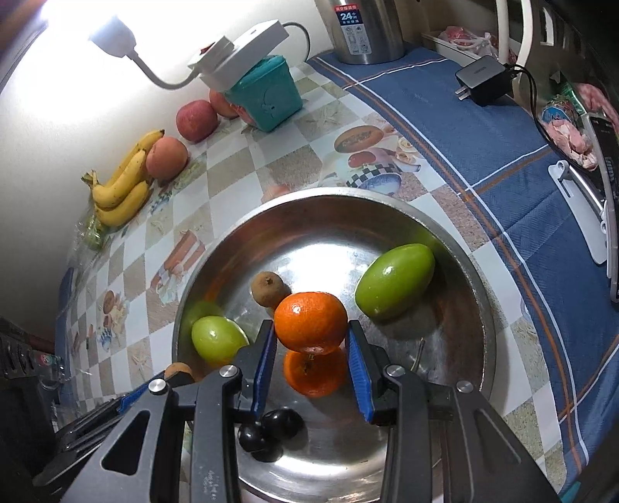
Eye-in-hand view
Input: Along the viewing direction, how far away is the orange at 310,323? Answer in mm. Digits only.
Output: 105
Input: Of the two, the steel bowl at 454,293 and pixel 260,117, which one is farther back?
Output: pixel 260,117
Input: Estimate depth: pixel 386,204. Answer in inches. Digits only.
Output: 5.8
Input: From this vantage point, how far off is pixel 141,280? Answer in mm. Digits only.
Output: 269
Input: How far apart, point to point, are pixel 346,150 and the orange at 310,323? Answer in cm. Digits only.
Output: 18.3
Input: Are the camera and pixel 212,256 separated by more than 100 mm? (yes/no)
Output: yes
